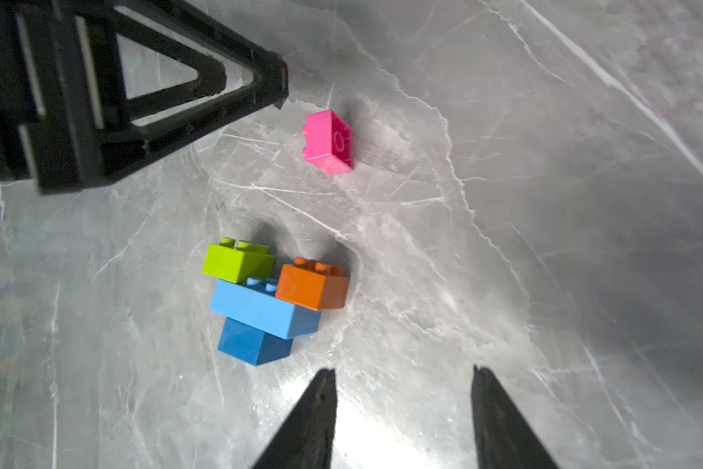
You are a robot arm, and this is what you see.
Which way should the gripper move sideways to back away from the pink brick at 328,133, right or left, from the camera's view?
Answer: right
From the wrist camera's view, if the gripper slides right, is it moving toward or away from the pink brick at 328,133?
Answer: away from
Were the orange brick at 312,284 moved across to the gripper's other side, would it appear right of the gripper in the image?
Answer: yes
